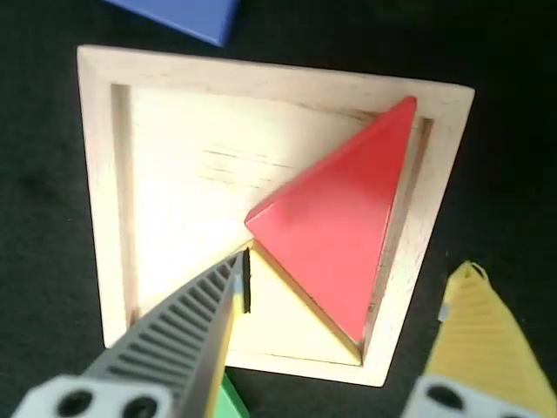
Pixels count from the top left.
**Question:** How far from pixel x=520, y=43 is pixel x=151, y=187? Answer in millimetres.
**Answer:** approximately 127 millimeters

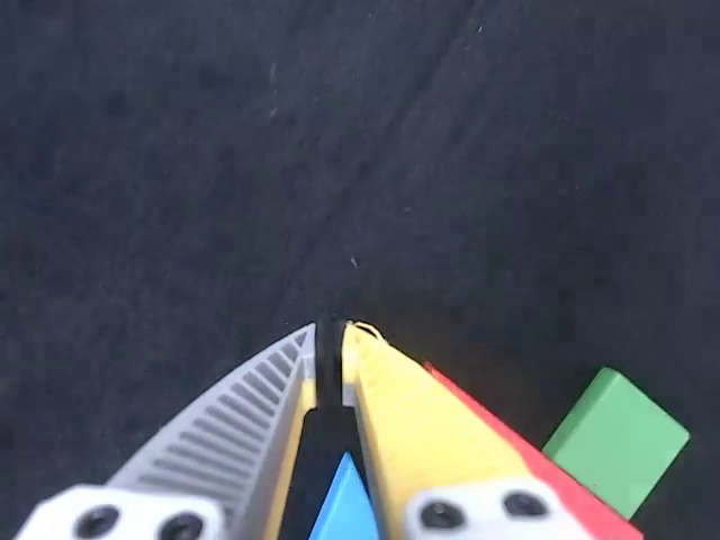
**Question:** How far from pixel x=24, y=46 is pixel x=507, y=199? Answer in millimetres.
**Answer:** approximately 139 millimeters

